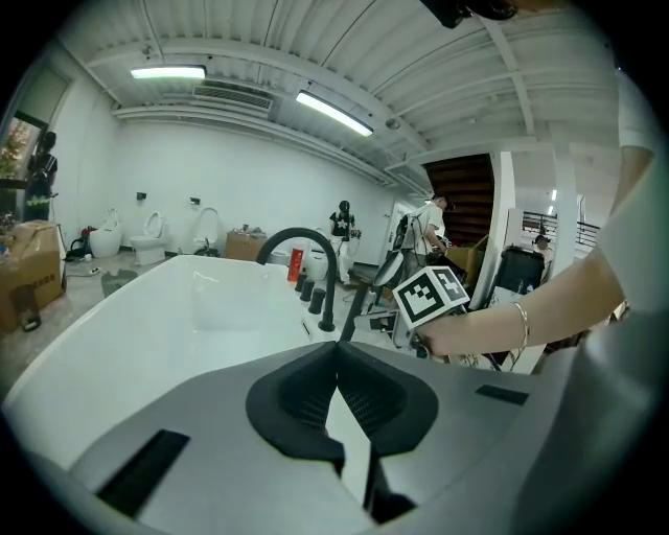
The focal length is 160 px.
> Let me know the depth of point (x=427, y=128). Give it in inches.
94.2 inches.
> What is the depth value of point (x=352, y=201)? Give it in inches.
183.4 inches.
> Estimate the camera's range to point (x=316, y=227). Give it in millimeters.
4267 millimeters.
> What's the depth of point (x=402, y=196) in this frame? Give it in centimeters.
563.3 centimeters.
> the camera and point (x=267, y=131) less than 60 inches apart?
No.
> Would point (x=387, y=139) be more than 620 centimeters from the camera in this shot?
No.
